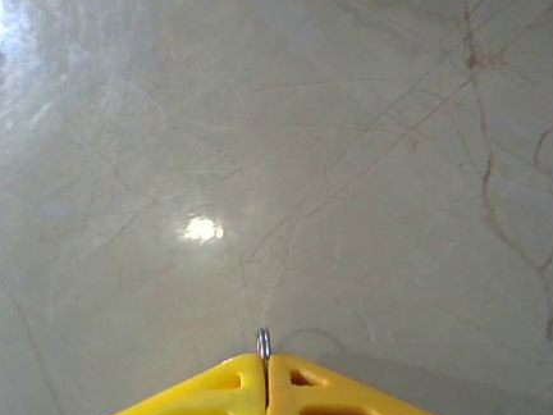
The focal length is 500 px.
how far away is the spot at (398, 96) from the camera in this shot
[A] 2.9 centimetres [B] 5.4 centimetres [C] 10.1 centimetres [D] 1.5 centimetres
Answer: C
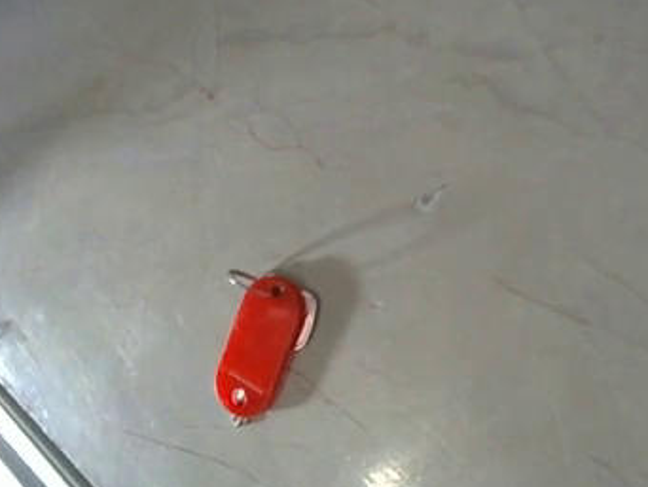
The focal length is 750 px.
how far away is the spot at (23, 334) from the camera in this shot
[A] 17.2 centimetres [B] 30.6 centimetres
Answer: B
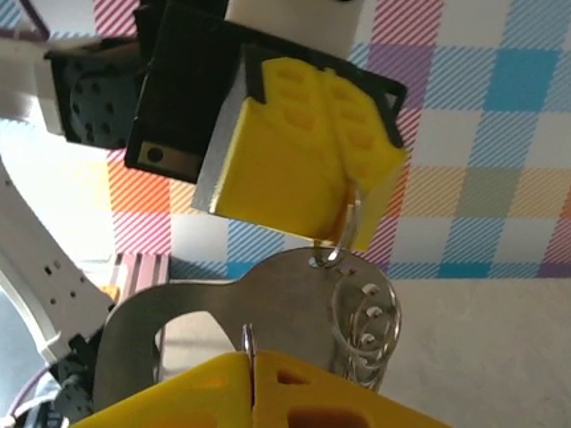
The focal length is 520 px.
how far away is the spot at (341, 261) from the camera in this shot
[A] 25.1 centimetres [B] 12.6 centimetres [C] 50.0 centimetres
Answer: B
